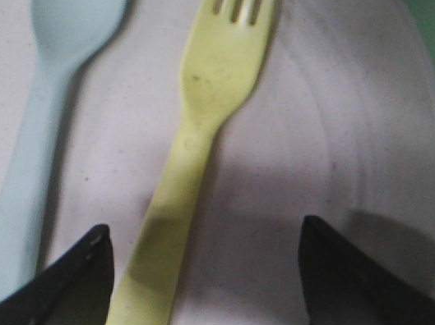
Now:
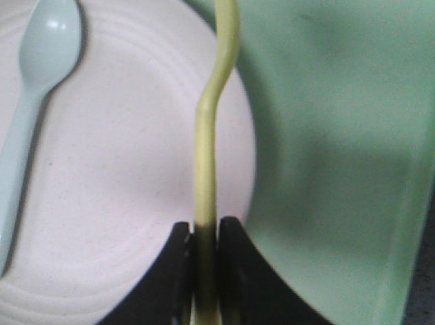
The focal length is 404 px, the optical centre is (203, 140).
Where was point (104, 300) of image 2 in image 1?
out of view
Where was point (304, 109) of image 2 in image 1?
out of view
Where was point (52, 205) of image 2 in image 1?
hidden
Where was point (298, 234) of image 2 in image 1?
out of view
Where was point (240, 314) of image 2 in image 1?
on the gripper
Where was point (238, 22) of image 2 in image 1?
out of view
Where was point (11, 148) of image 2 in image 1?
[27, 155]
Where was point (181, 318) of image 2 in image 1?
on the gripper
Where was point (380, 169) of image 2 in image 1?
out of view
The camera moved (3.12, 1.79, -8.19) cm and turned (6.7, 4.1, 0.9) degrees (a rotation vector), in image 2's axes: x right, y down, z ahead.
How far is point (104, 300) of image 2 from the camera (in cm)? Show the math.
In image 1: out of view, so can't triangulate
Depth ≈ 21.2 cm
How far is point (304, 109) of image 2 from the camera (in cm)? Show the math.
In image 1: out of view, so can't triangulate
Depth ≈ 22.1 cm
